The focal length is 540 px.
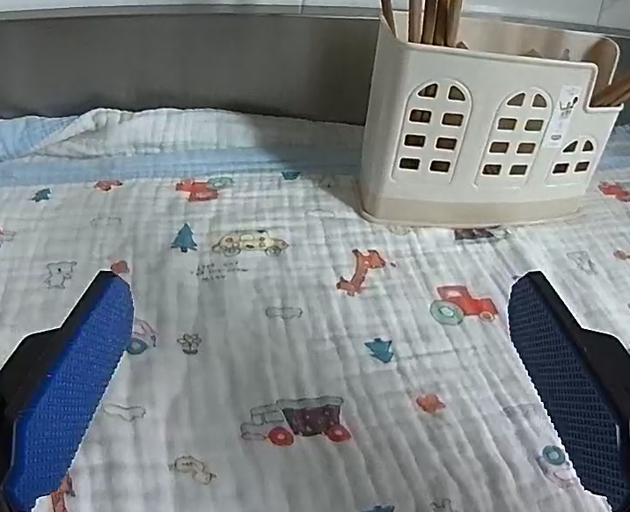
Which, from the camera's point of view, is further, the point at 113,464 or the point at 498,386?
the point at 498,386

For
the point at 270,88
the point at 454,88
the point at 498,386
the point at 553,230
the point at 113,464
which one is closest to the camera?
the point at 113,464

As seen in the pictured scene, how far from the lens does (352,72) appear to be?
45.2 cm

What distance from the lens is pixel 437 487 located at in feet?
0.82

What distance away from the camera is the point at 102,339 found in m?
0.10

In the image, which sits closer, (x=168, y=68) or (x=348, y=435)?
(x=348, y=435)

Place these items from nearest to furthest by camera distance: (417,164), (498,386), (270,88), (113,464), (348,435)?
(113,464) → (348,435) → (498,386) → (417,164) → (270,88)

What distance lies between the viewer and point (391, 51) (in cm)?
31.4

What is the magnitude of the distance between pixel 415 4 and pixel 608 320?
0.24 m

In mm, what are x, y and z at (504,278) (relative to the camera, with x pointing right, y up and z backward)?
(131, -19, -365)

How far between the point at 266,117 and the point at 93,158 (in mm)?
153

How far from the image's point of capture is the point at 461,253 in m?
0.38

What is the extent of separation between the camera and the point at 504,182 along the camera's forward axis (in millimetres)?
380

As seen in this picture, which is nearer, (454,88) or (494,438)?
(494,438)

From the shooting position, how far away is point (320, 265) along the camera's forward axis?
1.187ft

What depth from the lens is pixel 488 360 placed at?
0.31 metres

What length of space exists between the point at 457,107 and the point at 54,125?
1.054 feet

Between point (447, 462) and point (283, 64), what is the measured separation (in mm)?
332

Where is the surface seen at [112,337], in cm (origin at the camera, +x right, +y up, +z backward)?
(-4.3, -1.9, -11.0)

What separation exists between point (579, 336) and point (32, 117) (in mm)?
448

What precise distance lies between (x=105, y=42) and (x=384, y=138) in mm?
239

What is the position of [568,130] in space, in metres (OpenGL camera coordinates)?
(0.185, 0.084, -0.355)

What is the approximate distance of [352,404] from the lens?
0.28 meters
